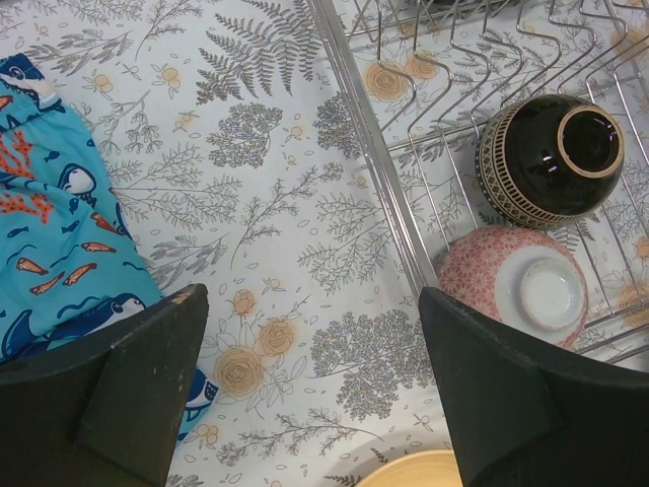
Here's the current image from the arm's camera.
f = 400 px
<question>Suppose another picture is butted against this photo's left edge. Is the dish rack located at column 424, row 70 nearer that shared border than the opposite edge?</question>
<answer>no</answer>
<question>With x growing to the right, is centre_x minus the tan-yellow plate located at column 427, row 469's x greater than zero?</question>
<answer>no</answer>
